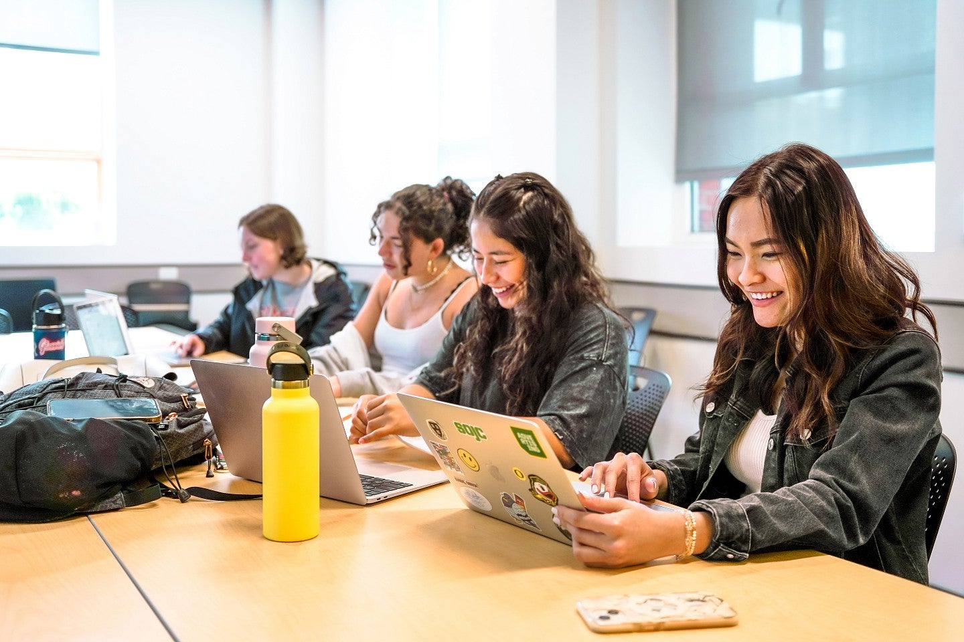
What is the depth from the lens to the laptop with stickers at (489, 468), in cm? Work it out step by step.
Opposite edges: (398, 394), (570, 544)
Actual size across the view ≈ 30.9 cm
Apparent size = sqrt((570 - 398)^2 + (544 - 394)^2) = 228 px
Focal length ≈ 900 px
Depth = focal length * actual size / apparent size = 900 * 30.9 / 228 = 122.0 cm
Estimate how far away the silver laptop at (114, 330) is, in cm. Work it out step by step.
Opposite edges: (88, 290), (167, 364)
Actual size across the view ≈ 33.6 cm
Apparent size = sqrt((167 - 88)^2 + (364 - 290)^2) = 108 px
Depth = focal length * actual size / apparent size = 900 * 33.6 / 108 = 280.0 cm
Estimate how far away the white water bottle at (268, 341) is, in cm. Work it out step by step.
Opposite edges: (265, 316), (265, 368)
Actual size across the view ≈ 11.7 cm
Apparent size = 368 - 316 = 52 px
Depth = focal length * actual size / apparent size = 900 * 11.7 / 52 = 202.5 cm
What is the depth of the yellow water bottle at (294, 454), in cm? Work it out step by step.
Opposite edges: (291, 342), (290, 542)
Actual size across the view ≈ 26.6 cm
Apparent size = sqrt((291 - 290)^2 + (542 - 342)^2) = 200 px
Depth = focal length * actual size / apparent size = 900 * 26.6 / 200 = 119.7 cm
